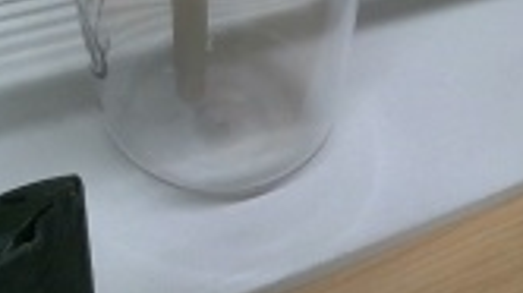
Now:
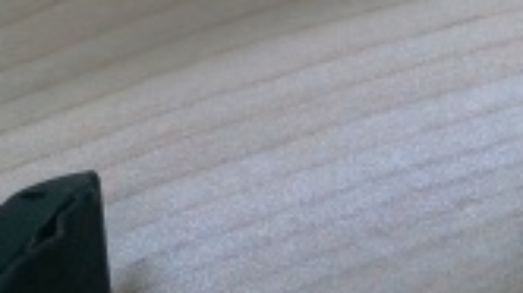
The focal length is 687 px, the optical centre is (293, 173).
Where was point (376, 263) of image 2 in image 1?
out of view
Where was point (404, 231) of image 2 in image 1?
out of view
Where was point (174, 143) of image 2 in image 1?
out of view
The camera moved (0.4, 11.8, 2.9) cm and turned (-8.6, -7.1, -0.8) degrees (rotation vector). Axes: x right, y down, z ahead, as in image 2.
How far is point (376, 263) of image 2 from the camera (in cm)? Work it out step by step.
In image 1: out of view, so can't triangulate
Depth by eye ≈ 10.8 cm
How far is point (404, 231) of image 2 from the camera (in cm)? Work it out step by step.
In image 1: out of view, so can't triangulate
Depth by eye ≈ 11.1 cm
